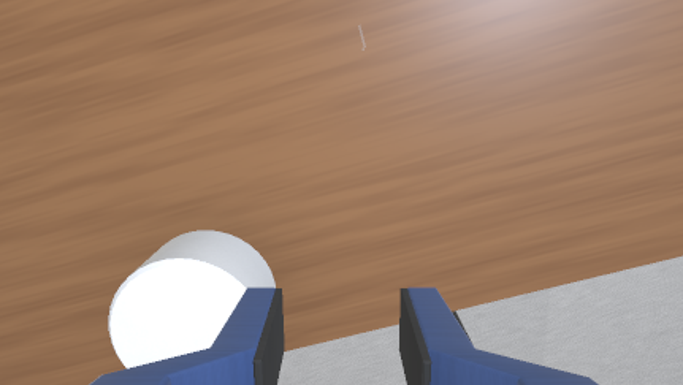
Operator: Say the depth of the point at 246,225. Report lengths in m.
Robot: 0.146 m.
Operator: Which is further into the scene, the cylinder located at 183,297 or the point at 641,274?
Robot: The point at 641,274.
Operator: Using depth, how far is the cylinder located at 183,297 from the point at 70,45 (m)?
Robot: 0.092 m.
